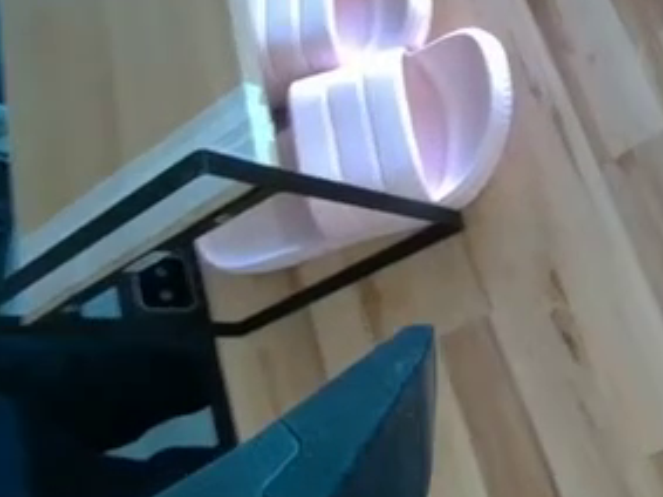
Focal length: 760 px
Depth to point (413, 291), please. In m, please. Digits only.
0.46
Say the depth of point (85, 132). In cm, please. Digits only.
43
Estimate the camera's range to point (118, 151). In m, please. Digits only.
0.41
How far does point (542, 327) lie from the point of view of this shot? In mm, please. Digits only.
398
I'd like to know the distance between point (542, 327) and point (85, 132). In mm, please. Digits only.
262
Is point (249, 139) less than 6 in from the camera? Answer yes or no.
No
